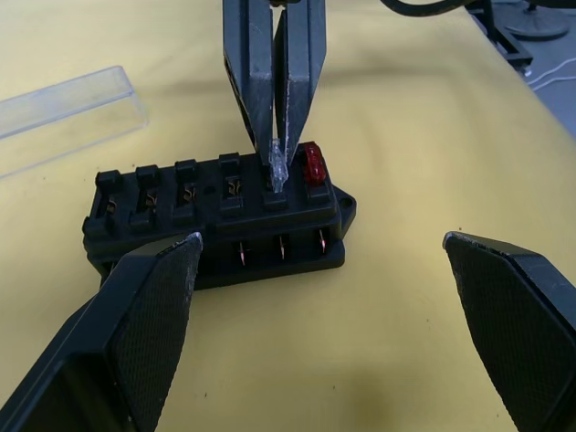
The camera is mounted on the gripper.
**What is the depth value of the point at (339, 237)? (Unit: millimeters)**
132 mm

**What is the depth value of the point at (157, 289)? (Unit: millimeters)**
72 mm

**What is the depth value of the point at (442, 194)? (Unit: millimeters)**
155 mm

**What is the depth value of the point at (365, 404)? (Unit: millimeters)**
106 mm

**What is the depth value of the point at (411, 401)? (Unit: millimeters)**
104 mm

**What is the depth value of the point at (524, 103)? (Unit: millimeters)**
192 mm

